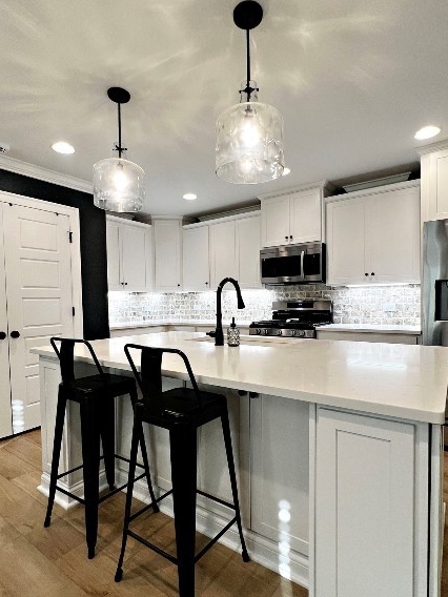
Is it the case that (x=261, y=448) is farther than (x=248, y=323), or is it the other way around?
(x=248, y=323)

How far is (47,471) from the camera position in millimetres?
2228

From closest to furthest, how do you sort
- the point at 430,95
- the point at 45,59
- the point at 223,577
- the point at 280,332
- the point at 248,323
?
the point at 223,577 < the point at 45,59 < the point at 430,95 < the point at 280,332 < the point at 248,323

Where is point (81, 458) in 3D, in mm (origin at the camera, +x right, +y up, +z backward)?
(-907, -1024, -2134)

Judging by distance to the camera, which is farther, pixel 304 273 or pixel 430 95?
pixel 304 273

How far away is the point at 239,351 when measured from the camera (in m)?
1.99

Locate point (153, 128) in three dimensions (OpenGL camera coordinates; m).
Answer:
(-0.55, 1.30, -2.70)

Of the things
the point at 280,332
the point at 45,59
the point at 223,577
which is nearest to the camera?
the point at 223,577

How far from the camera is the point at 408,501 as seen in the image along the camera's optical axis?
3.08 ft

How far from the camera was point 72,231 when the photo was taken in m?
3.78

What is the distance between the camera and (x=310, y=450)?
3.66 feet

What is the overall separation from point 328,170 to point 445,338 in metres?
2.01

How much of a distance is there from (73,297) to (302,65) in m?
3.04

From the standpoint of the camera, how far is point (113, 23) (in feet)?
5.54

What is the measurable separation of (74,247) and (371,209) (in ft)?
10.6

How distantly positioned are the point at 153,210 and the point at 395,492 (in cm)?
477

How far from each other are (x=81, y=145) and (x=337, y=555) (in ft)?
10.7

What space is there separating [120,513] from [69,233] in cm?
286

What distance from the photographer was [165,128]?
2708mm

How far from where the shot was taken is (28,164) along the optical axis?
337 cm

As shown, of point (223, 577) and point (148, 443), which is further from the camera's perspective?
point (148, 443)

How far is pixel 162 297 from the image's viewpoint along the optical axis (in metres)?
5.92

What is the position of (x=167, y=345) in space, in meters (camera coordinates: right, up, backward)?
(-0.36, -0.31, -2.19)
